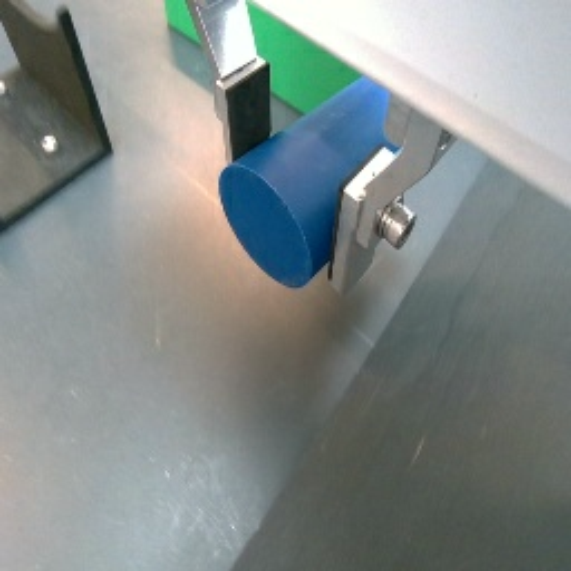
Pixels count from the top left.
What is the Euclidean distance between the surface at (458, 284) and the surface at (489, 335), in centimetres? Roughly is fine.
Close to 4 centimetres.
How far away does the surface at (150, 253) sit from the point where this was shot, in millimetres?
213 millimetres, roughly.
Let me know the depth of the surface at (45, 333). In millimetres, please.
Depth: 186 millimetres.
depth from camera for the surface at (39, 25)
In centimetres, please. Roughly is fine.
Somewhere near 22 centimetres.
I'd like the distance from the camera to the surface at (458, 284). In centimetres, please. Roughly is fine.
Estimated at 17 centimetres.
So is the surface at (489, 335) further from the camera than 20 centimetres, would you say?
nope
